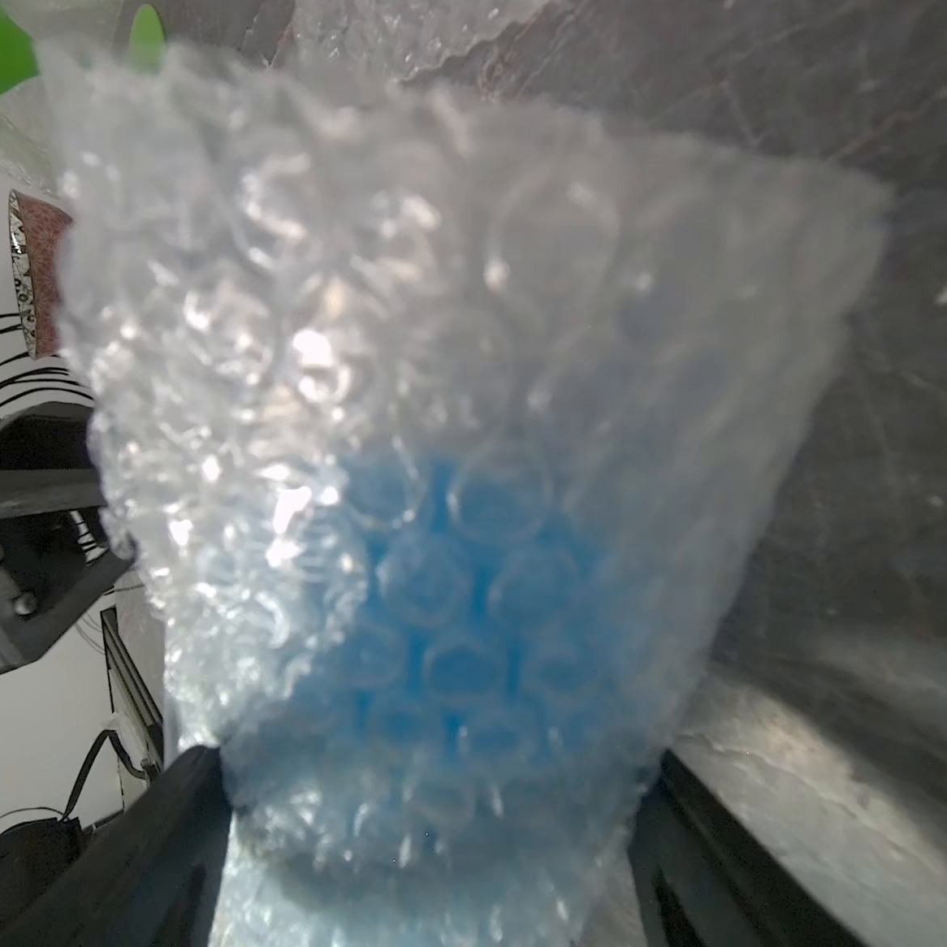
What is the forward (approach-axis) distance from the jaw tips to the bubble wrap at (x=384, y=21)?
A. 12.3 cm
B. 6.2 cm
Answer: A
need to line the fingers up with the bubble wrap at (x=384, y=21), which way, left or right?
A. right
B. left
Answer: B
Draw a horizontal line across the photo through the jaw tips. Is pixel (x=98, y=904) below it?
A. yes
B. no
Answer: A
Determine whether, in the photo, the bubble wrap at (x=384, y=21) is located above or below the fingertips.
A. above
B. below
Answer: A
